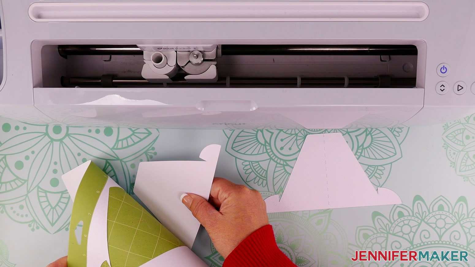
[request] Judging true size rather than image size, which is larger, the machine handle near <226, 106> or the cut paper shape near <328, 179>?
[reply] the cut paper shape
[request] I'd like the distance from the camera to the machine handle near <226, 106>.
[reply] 36.8 centimetres
